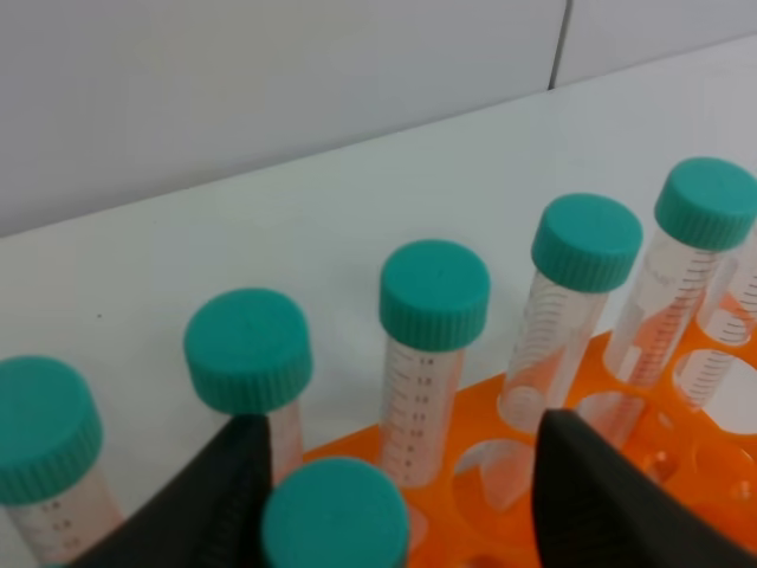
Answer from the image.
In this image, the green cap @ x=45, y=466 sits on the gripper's left.
